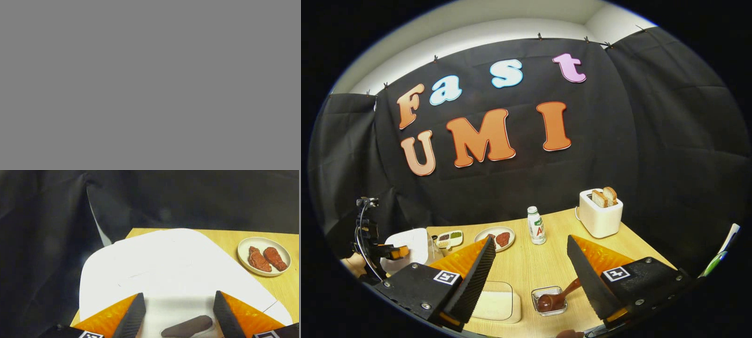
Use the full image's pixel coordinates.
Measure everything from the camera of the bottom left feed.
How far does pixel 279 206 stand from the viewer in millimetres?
405

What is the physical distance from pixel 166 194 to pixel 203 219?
0.198 m

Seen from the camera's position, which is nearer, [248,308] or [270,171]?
[248,308]

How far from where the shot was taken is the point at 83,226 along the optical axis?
913mm

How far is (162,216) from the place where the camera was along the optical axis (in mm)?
639

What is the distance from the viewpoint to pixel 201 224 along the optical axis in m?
0.608

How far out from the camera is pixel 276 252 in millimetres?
332

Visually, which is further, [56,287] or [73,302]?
[73,302]

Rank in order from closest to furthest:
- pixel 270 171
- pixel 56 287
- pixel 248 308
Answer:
1. pixel 248 308
2. pixel 270 171
3. pixel 56 287

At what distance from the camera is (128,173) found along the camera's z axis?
1.721 ft

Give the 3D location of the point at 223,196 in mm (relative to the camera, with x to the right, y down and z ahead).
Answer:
(275, -250, 474)

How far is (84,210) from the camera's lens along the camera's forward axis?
0.891 meters

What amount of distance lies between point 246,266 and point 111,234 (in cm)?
92.1

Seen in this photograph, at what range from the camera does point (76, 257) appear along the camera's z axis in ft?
2.921

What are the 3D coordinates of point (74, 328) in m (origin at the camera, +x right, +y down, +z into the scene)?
(-0.056, 0.060, 0.082)

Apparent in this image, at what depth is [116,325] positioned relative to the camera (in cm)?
10.3

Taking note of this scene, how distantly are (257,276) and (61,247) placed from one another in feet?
2.992

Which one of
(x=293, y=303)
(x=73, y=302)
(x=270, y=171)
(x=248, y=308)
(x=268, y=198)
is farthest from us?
(x=73, y=302)

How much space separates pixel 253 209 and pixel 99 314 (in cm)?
63.6

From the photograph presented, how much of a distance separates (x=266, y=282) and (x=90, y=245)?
103.7 centimetres

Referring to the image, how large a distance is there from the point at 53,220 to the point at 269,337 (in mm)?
885

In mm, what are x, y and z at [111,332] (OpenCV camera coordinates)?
(-31, 65, 92)

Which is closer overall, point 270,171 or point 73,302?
point 270,171
